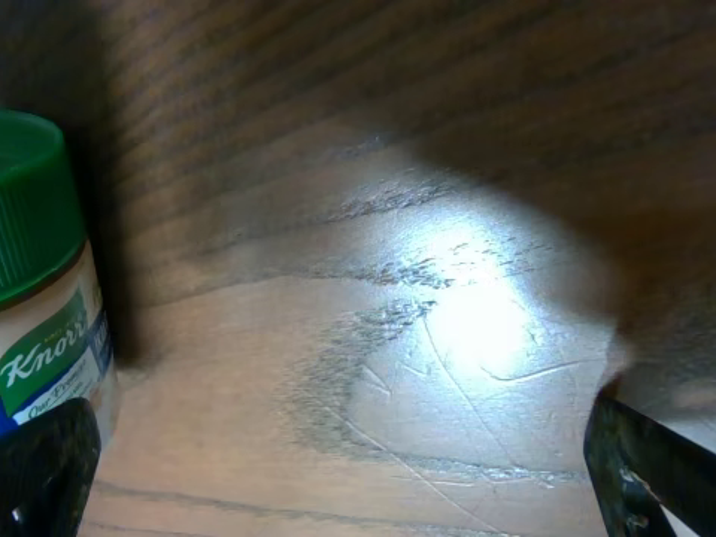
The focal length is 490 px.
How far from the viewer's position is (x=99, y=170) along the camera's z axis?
0.11 m

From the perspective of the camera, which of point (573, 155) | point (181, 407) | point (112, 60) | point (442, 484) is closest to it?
point (573, 155)

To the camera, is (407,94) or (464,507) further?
(464,507)

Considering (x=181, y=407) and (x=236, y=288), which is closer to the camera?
(x=236, y=288)

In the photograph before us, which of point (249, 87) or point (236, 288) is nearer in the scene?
point (249, 87)

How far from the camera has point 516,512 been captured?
11.6 cm

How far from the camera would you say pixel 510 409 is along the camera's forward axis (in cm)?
10.3

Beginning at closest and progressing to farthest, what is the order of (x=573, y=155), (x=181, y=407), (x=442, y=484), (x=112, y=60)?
(x=573, y=155)
(x=112, y=60)
(x=442, y=484)
(x=181, y=407)

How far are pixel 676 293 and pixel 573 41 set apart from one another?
0.04 meters

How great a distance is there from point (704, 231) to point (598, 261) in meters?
0.01

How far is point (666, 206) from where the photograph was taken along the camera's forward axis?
7.6cm

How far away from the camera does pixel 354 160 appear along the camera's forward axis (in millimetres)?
90

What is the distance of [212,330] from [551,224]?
8.5cm

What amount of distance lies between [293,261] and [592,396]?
66 mm

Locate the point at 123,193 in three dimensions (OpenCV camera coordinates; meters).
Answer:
(-0.057, -0.018, 0.114)

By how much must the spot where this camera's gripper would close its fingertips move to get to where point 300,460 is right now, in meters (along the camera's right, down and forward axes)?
(-0.012, 0.020, 0.041)

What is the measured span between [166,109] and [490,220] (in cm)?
6.9

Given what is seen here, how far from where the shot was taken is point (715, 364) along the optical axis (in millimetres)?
85

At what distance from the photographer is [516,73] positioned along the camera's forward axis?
7.5 cm

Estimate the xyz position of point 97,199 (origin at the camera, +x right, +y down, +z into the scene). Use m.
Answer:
(-0.065, -0.017, 0.118)

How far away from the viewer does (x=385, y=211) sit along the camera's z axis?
93mm

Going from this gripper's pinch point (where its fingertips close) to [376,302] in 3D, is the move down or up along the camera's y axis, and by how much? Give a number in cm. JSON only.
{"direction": "up", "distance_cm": 2.7}

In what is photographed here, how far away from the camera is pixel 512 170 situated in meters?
0.08

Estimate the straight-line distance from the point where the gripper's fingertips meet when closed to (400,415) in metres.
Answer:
0.03

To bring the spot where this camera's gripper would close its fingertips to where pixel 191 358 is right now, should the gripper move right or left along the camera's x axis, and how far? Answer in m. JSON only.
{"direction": "left", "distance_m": 0.042}

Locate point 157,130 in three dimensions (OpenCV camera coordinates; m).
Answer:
(-0.043, -0.030, 0.102)

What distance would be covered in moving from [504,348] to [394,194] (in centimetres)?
3.8
